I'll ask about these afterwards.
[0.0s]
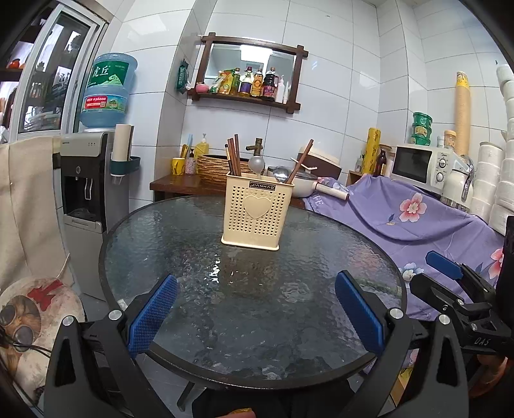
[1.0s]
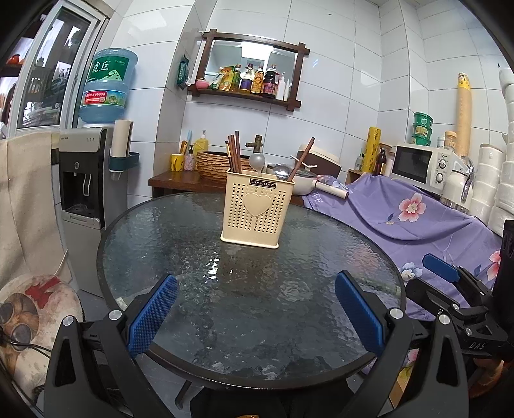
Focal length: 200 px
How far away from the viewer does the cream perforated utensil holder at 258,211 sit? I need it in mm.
about 413 millimetres
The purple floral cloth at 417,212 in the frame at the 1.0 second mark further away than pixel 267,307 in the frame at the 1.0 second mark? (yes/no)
yes
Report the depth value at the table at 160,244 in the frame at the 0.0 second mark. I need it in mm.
about 388 millimetres
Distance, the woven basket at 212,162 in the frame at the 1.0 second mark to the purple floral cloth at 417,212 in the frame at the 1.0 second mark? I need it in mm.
about 1028 millimetres
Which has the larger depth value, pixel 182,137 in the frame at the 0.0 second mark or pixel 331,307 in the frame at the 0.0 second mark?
pixel 182,137 in the frame at the 0.0 second mark
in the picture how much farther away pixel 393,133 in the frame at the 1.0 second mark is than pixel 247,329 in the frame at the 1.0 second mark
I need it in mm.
about 878 millimetres
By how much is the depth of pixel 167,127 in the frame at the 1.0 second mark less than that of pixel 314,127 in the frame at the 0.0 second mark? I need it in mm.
314 millimetres
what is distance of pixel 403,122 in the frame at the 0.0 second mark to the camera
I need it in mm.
about 976 millimetres
